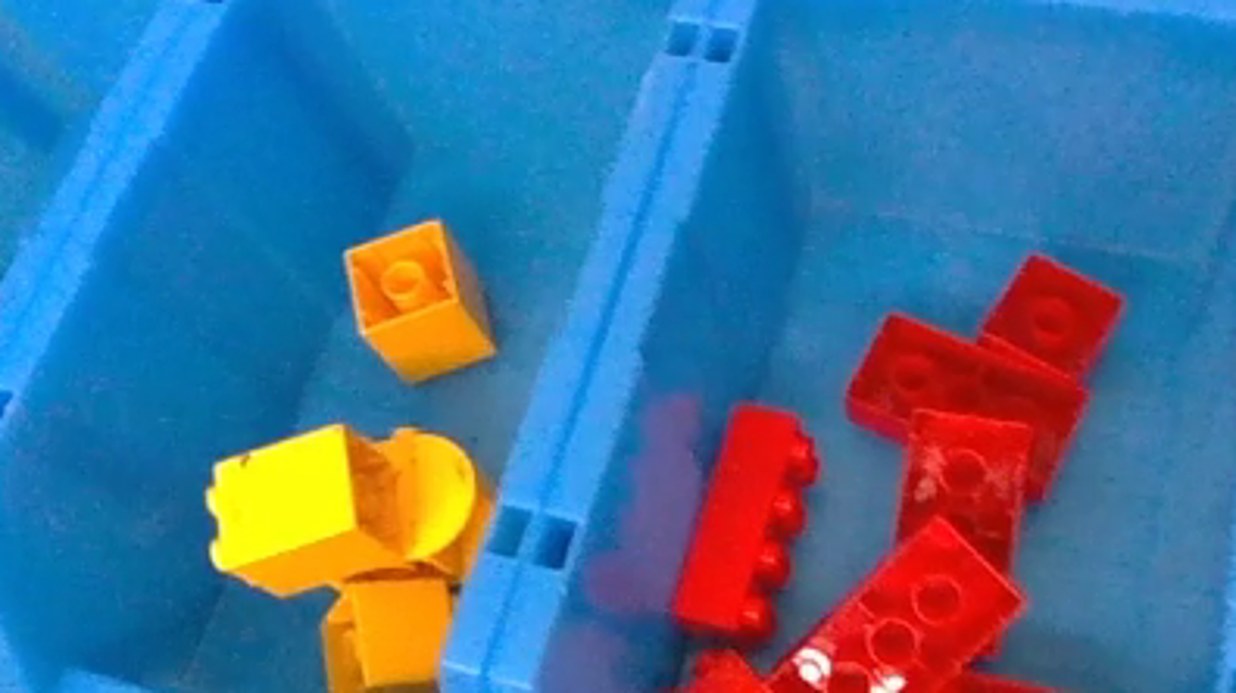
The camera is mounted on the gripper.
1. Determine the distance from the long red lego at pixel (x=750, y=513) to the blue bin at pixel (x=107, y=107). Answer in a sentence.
Taking depth into account, the long red lego at pixel (x=750, y=513) and the blue bin at pixel (x=107, y=107) are 8.3 in apart.
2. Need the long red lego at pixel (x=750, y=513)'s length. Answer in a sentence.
The length of the long red lego at pixel (x=750, y=513) is about 2.6 in.
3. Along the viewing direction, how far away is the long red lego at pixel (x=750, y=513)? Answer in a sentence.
Measured from the camera, the long red lego at pixel (x=750, y=513) is 13.3 in away.
